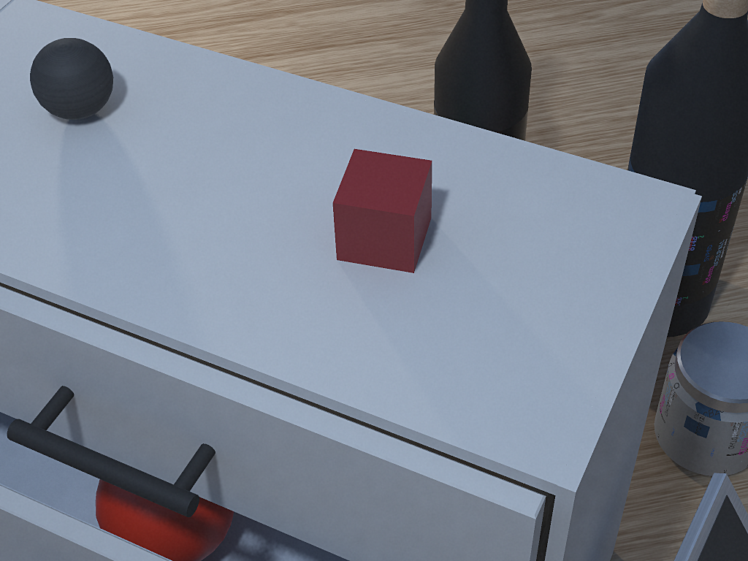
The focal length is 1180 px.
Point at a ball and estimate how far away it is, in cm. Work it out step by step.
Location: (71, 78)
Edges: (30, 78), (112, 78)
Size in pixels = 112 - 30 = 82 px
True size ≈ 4.2 cm
Depth = focal length × true size / size in pixels = 1180 × 4.2 / 82 = 60.4 cm
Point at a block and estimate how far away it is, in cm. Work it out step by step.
Location: (383, 210)
Edges: (372, 265), (391, 154)
Size in pixels = √((391 - 372)² + (265 - 154)²) = 113 px
True size ≈ 5.3 cm
Depth = focal length × true size / size in pixels = 1180 × 5.3 / 113 = 55.3 cm
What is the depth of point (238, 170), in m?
0.605
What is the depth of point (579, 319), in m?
0.532
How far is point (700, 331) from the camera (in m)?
0.858
